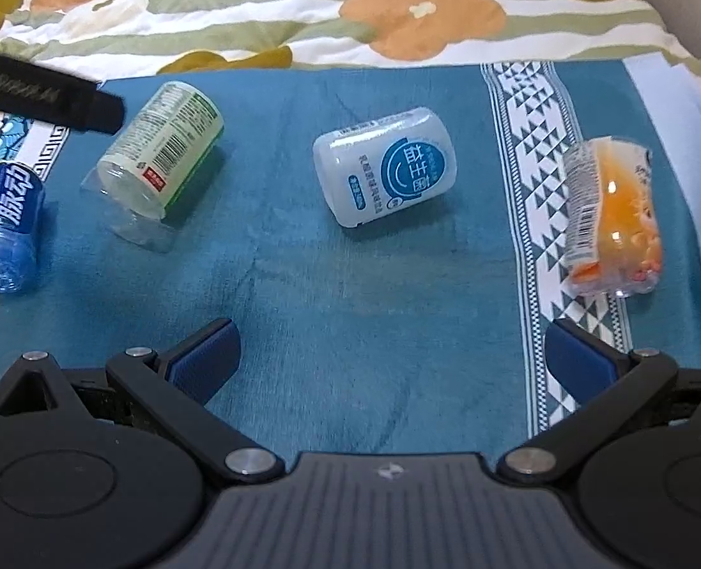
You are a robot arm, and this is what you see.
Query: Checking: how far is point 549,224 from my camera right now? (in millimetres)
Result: Roughly 300 millimetres.
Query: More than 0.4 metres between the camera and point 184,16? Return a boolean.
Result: True
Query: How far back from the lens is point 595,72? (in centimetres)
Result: Roughly 36.5 centimetres.
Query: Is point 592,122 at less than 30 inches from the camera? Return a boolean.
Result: True
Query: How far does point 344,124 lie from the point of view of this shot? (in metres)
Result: Roughly 0.357 metres.
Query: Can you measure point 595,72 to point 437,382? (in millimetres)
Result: Roughly 321 millimetres.
